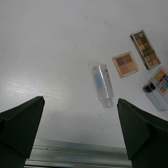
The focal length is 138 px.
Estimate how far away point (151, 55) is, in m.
0.449
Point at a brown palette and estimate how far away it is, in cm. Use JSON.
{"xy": [145, 49], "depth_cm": 44.9}
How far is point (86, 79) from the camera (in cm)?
40.0
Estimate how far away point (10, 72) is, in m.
0.363
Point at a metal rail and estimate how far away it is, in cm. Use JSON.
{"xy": [78, 151], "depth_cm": 36.8}
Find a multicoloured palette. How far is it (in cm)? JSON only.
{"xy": [162, 79], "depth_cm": 44.7}
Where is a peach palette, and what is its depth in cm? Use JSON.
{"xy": [125, 64], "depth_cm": 42.6}
